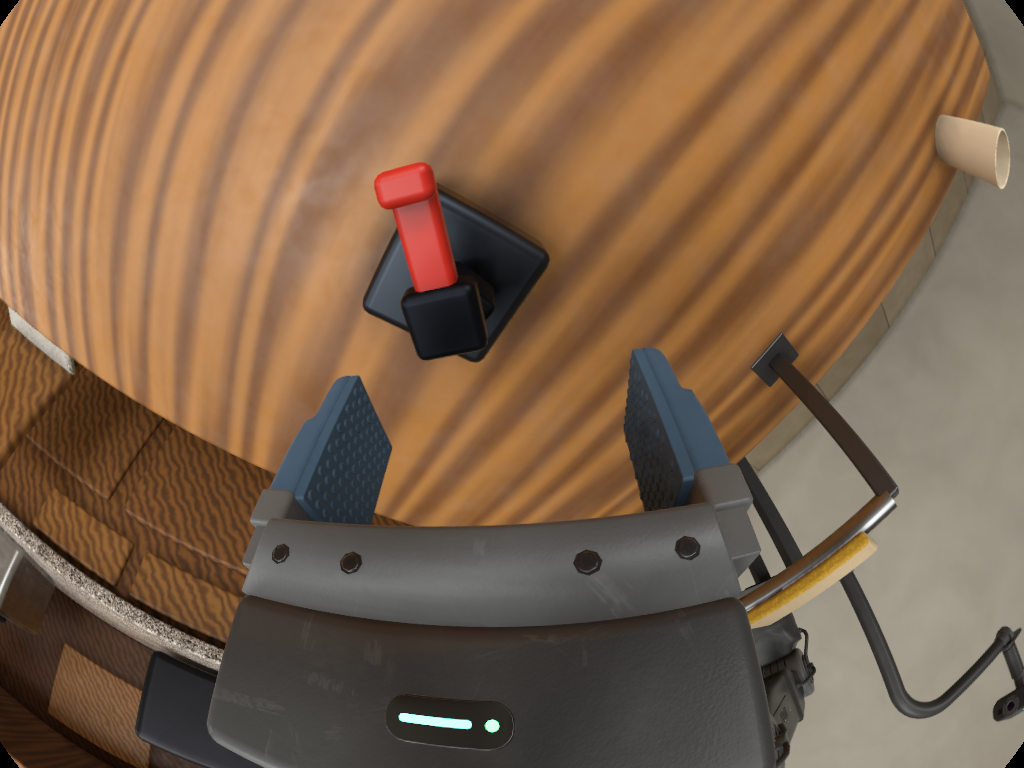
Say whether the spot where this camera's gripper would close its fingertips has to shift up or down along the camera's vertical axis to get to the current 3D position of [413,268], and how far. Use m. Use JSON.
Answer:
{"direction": "up", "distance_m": 0.058}

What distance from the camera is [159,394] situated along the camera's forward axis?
27.5 cm

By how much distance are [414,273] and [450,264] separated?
1.6 cm

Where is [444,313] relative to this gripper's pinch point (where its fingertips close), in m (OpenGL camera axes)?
(-0.025, 0.039, -0.034)

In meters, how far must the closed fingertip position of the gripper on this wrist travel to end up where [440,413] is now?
0.193

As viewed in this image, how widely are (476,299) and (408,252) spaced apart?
3.7 cm

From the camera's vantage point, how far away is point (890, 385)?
1184 millimetres

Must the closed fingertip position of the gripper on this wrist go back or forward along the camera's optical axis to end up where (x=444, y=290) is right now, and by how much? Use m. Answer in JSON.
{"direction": "forward", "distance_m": 0.030}

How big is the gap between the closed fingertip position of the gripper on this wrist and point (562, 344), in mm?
164

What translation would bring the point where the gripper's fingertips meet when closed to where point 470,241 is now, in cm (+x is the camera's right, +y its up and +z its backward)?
(-1.8, 8.7, -6.8)

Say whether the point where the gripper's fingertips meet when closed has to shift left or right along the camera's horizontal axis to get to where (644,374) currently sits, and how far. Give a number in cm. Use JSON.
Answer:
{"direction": "right", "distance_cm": 4.4}

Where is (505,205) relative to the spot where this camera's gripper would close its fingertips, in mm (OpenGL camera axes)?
(1, 120, -89)

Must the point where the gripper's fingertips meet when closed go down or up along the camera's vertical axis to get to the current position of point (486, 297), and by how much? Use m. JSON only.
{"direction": "up", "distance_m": 0.052}

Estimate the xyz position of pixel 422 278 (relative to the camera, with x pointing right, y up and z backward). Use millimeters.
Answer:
(-39, 47, -158)

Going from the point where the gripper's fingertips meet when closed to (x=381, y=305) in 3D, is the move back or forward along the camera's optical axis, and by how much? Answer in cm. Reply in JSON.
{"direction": "forward", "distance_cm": 8.6}

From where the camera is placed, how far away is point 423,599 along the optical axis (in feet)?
0.180

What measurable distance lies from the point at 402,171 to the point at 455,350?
0.281 feet

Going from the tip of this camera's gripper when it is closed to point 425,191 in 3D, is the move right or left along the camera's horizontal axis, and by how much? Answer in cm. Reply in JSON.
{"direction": "left", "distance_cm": 2.7}

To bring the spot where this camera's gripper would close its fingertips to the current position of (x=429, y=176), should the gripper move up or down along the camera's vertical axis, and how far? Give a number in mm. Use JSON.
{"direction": "up", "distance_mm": 85}

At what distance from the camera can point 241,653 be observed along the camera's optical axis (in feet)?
0.143
